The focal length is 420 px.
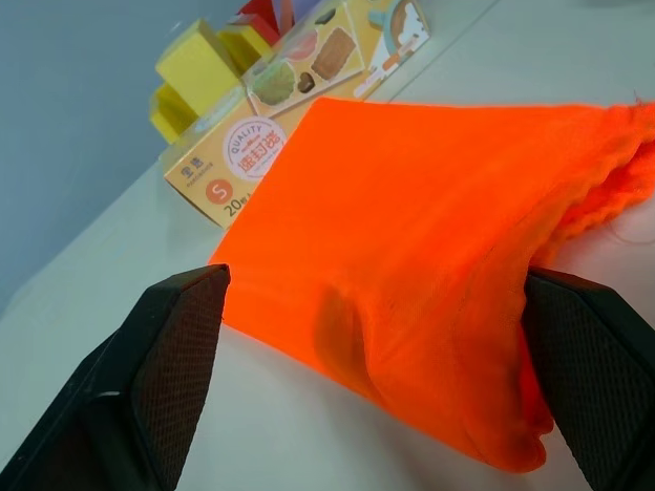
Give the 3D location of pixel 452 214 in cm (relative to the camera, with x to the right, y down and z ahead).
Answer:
(4.3, -1.1, 14.2)

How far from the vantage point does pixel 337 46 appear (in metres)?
0.283

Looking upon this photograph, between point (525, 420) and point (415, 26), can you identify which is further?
point (415, 26)

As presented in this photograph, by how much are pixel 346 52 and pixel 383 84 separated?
3.5cm

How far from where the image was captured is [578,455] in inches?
2.88

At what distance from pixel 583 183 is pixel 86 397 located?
12.9cm

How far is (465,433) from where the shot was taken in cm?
8.7

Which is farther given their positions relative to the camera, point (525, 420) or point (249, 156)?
point (249, 156)

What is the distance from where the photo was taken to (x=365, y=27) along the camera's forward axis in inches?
11.18

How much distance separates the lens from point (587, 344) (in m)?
0.071

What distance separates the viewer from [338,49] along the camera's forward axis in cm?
28.5

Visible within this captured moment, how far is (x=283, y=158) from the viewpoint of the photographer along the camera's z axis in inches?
9.63

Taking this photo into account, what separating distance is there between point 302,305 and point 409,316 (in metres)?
0.051

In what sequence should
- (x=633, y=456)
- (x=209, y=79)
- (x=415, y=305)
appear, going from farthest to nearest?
1. (x=209, y=79)
2. (x=415, y=305)
3. (x=633, y=456)

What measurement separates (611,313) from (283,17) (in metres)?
0.397

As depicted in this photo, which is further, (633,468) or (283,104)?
(283,104)

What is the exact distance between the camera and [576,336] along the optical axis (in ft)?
0.242

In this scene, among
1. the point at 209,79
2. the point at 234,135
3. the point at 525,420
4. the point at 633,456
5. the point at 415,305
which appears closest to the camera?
the point at 633,456

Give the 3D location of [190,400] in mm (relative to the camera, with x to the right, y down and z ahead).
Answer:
(-26, 29, 77)

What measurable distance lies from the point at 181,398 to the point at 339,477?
0.271 feet

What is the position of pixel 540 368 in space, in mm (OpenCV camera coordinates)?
(43, 25, 83)

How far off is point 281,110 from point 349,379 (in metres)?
0.210

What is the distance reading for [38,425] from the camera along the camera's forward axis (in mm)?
55
